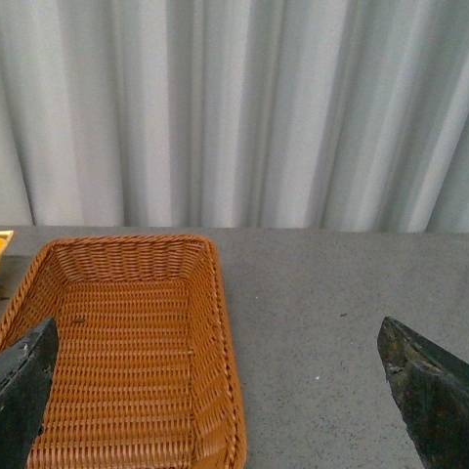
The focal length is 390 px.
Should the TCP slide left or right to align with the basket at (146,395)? left
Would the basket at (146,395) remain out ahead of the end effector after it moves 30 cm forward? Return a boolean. false
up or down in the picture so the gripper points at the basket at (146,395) down
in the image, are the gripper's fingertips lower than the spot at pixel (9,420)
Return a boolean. false
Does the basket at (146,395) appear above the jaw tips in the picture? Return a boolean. false
